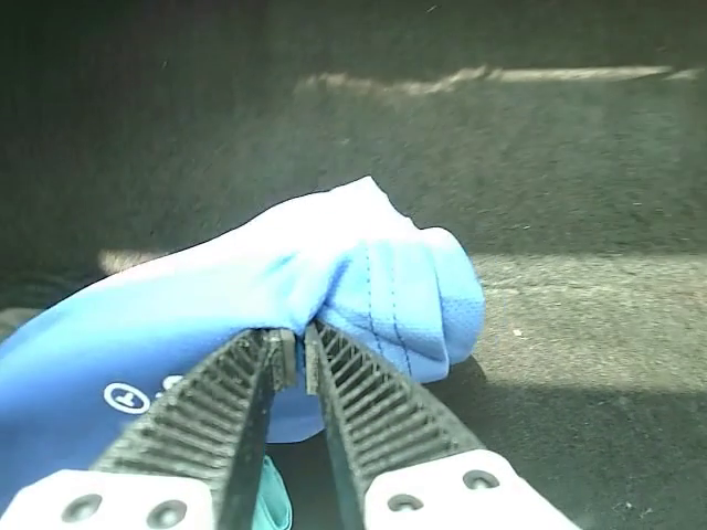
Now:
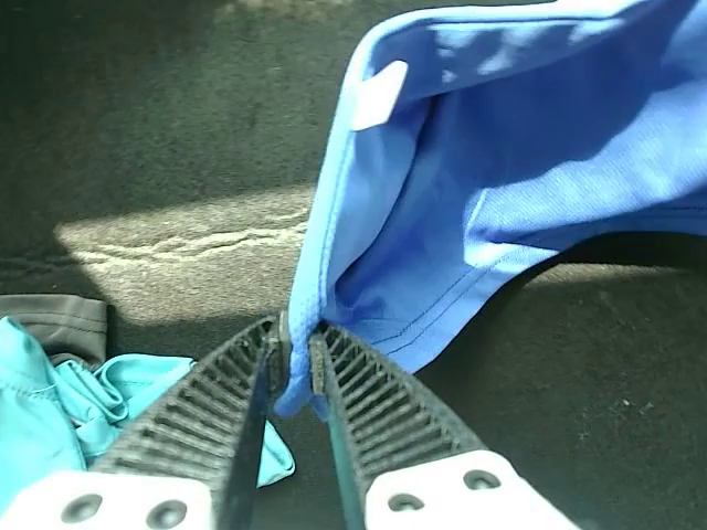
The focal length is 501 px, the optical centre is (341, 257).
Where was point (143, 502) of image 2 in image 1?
on the gripper
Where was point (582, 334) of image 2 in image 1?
[597, 434]
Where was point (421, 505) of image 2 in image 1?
on the gripper
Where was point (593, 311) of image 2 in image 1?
[610, 415]
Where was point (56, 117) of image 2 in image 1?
[122, 151]
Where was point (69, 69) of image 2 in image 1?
[142, 106]
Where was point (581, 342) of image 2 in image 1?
[595, 442]
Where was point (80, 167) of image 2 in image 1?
[138, 202]
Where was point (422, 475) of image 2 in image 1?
on the gripper
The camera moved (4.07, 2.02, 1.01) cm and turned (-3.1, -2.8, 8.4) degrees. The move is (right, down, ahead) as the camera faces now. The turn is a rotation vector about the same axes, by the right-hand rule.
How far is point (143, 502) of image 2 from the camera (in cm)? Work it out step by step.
Same point in image 1: it moves with the camera, so can't triangulate
Depth ~ 7.2 cm
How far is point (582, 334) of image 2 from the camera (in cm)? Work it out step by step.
Same point in image 1: (597, 434)
Lens distortion: small
With the camera's turn undone = (597, 434) rotated by (3.1, 2.8, -8.4) degrees = (646, 367)
Parallax in x = 646 - 582 = 64 px
Pixels from centre = 646 - 341 = 305 px
Depth = (focal length * move right - pixels from centre * move ahead) / parallax = (501 * 4.07 - 305 * 1.01) / 64 = (2039.07 - 308.05) / 64 = 1731.02 / 64 = 27.0 cm
